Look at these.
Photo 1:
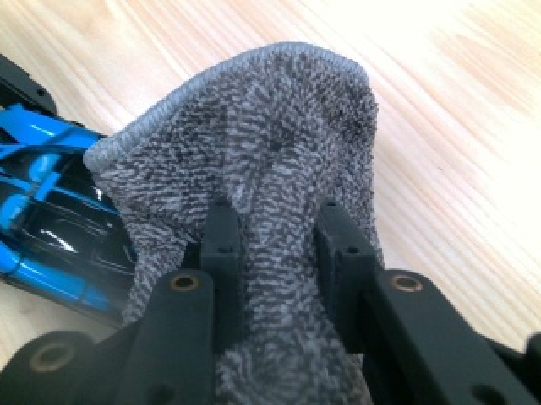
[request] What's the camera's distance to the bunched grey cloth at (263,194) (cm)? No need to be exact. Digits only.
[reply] 9
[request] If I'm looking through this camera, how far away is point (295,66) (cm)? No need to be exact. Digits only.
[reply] 9
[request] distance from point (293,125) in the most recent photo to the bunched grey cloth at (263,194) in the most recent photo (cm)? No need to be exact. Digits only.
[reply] 2
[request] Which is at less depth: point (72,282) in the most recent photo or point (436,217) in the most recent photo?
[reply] point (72,282) in the most recent photo
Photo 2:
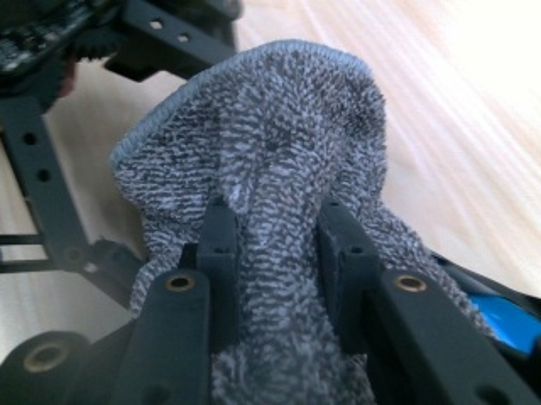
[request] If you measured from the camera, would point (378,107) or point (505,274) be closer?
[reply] point (378,107)
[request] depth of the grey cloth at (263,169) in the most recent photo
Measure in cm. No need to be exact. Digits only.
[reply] 9
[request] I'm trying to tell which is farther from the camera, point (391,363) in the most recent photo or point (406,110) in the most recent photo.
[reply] point (406,110) in the most recent photo
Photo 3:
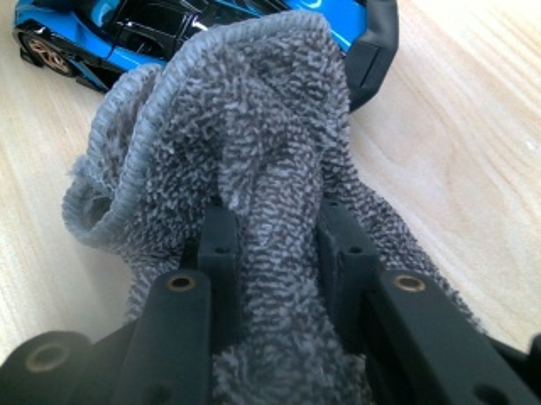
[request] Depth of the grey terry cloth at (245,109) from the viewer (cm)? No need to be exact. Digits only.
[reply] 8
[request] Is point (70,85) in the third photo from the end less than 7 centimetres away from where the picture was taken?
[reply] no
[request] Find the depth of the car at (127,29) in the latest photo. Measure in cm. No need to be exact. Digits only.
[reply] 12
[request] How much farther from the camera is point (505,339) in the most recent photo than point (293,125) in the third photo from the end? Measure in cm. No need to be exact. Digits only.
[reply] 3
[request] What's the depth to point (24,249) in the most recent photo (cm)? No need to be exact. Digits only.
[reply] 12
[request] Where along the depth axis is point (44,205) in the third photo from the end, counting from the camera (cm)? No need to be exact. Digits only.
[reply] 12
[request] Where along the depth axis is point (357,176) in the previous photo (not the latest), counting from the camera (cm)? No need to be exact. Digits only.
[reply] 11
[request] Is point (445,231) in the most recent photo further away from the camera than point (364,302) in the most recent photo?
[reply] yes
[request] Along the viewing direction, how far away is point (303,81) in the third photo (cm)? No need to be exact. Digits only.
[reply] 8
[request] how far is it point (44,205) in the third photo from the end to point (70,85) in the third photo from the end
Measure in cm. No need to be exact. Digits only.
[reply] 9
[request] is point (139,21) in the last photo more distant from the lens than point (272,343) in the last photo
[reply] yes
